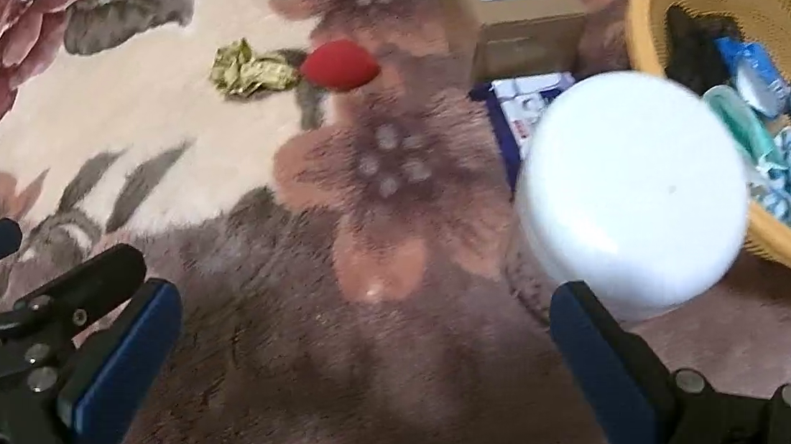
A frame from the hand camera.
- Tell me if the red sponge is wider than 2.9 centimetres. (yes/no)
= yes
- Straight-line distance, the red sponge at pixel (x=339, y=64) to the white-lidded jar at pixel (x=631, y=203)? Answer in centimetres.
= 24.3
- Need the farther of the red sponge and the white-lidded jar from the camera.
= red sponge
